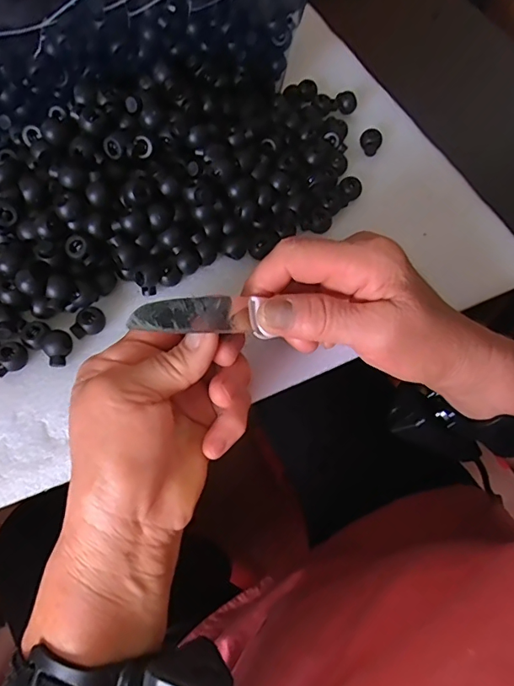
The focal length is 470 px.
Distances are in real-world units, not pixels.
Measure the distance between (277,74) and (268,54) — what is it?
26 mm

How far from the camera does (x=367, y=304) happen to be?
23.1 centimetres

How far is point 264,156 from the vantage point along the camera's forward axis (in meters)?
0.331

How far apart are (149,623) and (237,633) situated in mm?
182

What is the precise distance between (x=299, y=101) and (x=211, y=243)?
161 mm

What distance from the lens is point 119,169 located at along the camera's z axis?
12.17 inches

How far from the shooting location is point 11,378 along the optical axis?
0.948 ft

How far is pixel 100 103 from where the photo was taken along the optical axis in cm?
30.1

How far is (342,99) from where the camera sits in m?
0.400

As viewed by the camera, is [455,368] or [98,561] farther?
[455,368]

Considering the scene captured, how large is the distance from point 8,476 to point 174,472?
0.107 meters

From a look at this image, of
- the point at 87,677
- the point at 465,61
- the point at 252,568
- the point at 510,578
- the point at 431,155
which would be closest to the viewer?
the point at 87,677

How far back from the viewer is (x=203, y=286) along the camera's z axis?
1.085ft

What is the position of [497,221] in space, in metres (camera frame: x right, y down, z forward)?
(0.182, -0.092, 0.357)

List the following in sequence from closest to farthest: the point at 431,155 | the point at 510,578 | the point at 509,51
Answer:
the point at 510,578, the point at 431,155, the point at 509,51

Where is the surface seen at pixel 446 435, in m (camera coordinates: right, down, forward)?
(0.130, 0.063, 0.323)

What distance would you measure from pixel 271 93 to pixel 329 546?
1.322 ft

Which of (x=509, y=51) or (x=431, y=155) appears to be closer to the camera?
(x=431, y=155)

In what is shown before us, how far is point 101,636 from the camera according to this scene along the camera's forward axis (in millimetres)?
205

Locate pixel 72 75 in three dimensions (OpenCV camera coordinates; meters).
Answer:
(-0.122, -0.176, 0.310)

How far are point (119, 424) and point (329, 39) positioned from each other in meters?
0.429

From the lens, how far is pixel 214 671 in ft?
0.647
